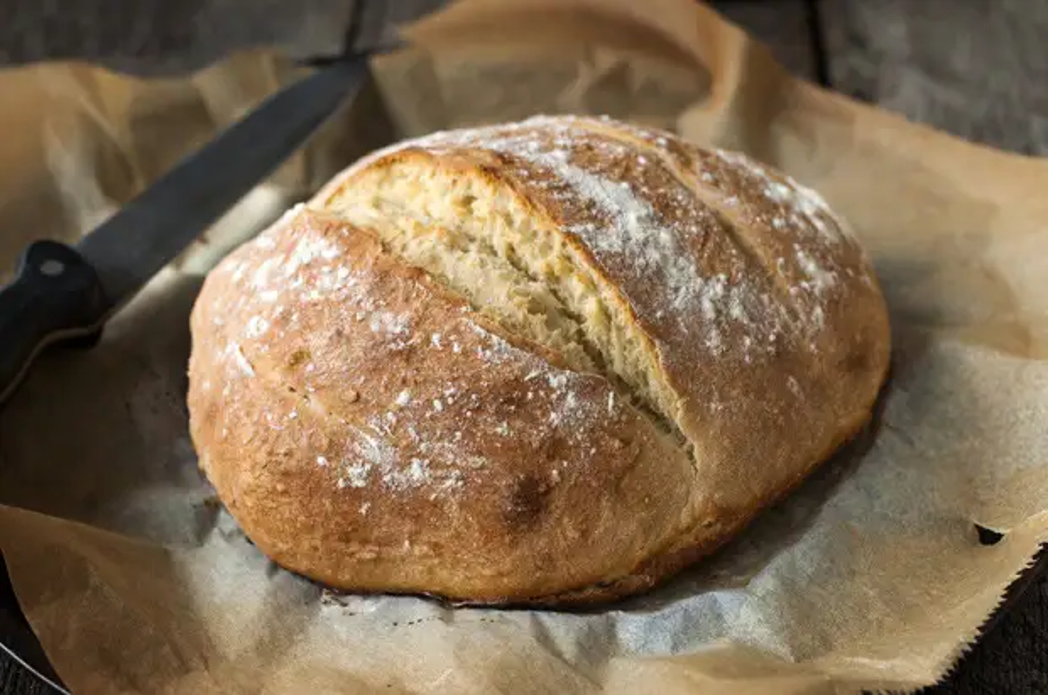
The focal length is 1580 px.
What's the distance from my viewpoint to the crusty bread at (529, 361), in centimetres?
46.9 centimetres, roughly.
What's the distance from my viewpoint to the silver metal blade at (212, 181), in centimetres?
60.3 centimetres, roughly.
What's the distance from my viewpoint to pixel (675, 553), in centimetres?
47.6 centimetres, roughly.
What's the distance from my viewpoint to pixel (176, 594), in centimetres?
48.2 centimetres, roughly.
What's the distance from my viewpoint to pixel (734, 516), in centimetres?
48.0 centimetres, roughly.
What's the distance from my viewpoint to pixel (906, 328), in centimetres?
56.5 centimetres, roughly.
